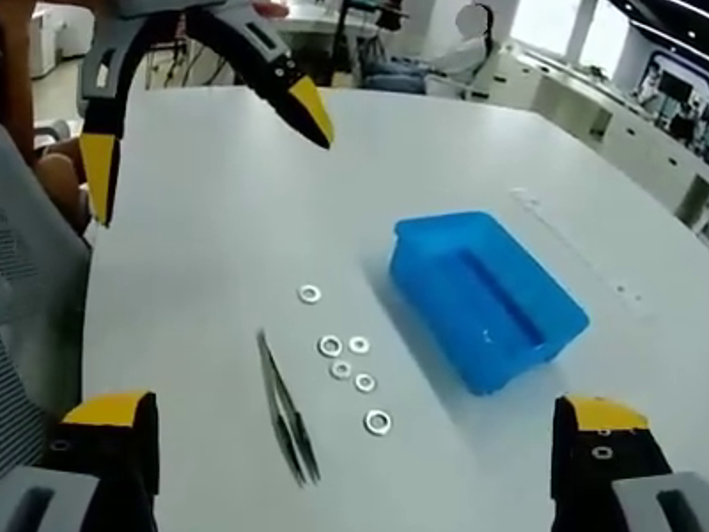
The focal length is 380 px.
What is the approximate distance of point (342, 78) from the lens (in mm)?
2257

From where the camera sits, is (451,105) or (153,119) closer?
(153,119)

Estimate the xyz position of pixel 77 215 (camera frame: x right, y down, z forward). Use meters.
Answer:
(-0.448, -0.070, 0.480)

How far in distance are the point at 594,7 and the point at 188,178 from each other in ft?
21.458

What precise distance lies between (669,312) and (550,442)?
34.9cm

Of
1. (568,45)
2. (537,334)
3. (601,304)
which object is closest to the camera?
(537,334)

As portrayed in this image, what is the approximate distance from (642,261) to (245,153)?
0.651 meters

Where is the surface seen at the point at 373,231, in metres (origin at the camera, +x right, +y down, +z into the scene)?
(0.020, -0.037, 0.405)

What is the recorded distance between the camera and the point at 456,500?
0.207 meters

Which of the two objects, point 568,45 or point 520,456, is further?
point 568,45

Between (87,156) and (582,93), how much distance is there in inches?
128.96

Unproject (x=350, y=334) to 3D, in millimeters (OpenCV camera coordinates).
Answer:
(-4, 55, 298)

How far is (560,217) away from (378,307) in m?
0.388

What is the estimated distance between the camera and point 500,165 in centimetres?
63.2

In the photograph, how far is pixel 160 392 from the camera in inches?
8.76

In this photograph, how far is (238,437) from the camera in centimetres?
21.6

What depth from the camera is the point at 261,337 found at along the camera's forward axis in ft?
0.912

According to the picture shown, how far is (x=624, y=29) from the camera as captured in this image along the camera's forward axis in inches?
162.25

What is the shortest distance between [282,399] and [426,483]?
11.2 cm

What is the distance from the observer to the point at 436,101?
86.4 centimetres

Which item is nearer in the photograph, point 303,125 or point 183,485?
point 183,485

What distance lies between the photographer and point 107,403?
0.088 meters

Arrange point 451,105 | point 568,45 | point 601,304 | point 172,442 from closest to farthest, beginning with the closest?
point 172,442 → point 601,304 → point 451,105 → point 568,45
